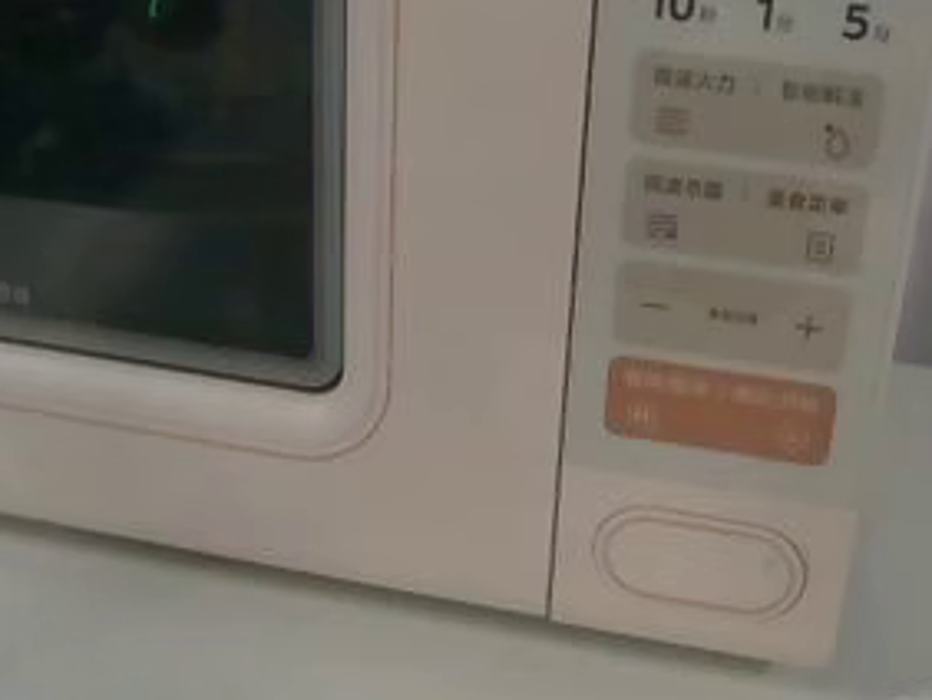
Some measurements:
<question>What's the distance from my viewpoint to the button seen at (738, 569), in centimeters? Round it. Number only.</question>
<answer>35</answer>
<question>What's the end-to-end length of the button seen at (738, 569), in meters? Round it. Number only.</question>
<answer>0.06</answer>
